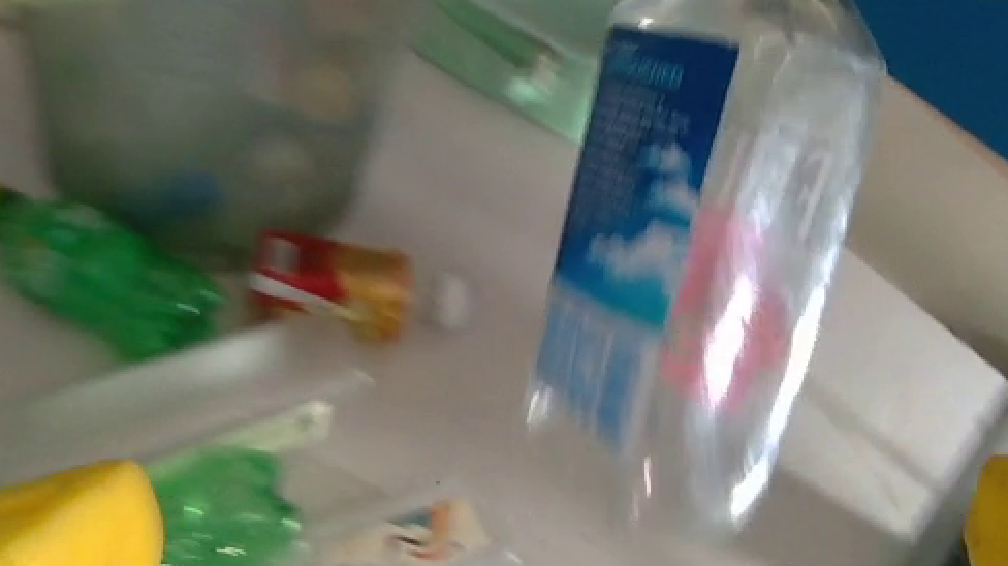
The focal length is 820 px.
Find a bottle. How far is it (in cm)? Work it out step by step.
Location: (67, 257)
Endpoints: (58, 313), (111, 222)
Size in the image = sqrt((111 - 58)^2 + (313 - 222)^2) = 105 px
Real size: about 5.6 cm
Depth = focal length * real size / size in the image = 820 * 5.6 / 105 = 43.7 cm
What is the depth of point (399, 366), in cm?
51.2
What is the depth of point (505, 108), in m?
0.745
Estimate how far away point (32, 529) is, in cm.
7.4
